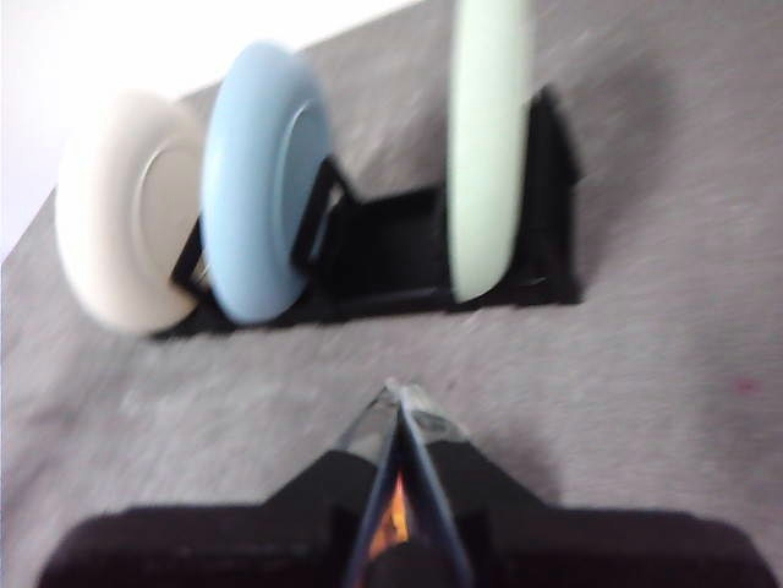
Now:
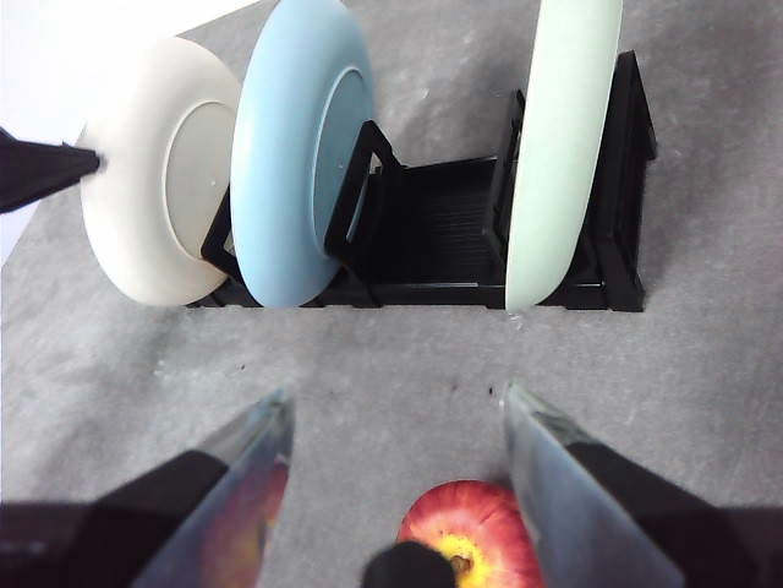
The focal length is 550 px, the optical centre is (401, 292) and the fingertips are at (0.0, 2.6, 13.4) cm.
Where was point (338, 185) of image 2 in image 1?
[301, 210]
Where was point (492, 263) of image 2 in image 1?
[446, 271]
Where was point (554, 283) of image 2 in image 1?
[498, 274]
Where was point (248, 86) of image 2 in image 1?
[216, 117]
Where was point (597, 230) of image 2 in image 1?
[533, 229]
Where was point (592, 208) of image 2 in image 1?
[527, 210]
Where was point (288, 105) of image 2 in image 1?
[253, 128]
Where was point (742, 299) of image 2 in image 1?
[665, 285]
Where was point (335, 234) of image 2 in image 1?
[300, 253]
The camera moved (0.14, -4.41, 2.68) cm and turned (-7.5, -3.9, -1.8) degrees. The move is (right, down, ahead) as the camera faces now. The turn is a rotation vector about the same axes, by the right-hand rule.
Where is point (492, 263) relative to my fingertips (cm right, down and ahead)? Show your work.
Same point in image 1: (446, 271)
Lens distortion: small
With the camera's turn undone = (446, 271) rotated by (7.5, 3.9, 1.8) degrees = (487, 200)
Parallax in y = 200 - 263 = -63 px
Pixels from centre = 200 - 292 = -92 px
Depth = (focal length · move down - pixels from centre · move ahead) / parallax = (550 · (-4.41) - (-92) · 2.68) / (-63) = (-2425.5 - (-246.56)) / (-63) = -2178.94 / (-63) = 34.6 cm
Right of the camera = (x - centre x) · depth / focal length = (492 - 401) · 34.6 / 550 = 5.7 cm
Down from the camera = (y - centre y) · depth / focal length = (263 - 292) · 34.6 / 550 = -1.8 cm
Offset = (right, down, depth) - fingertips = (5.7, -1.8, 34.6) - (0.0, 2.6, 13.4) = (5.7, -4.4, 21.2) cm
Is that point where the fingertips would close? no
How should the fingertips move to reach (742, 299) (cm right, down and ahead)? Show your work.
Same point in image 1: (665, 285)
Lens distortion: small
With the camera's turn undone = (665, 285) rotated by (7.5, 3.9, 1.8) degrees = (717, 220)
Parallax in y = 220 - 299 = -79 px
Pixels from centre = 220 - 292 = -72 px
Depth = (focal length · move down - pixels from centre · move ahead) / parallax = (550 · (-4.41) - (-72) · 2.68) / (-79) = (-2425.5 - (-192.96)) / (-79) = -2232.54 / (-79) = 28.3 cm
Right of the camera ≈ 17.3 cm
Down from the camera ≈ 0.4 cm
Offset = (right, down, depth) - fingertips = (17.3, 0.4, 28.3) - (0.0, 2.6, 13.4) = (17.3, -2.2, 14.9) cm
Is that point where the fingertips would close? no
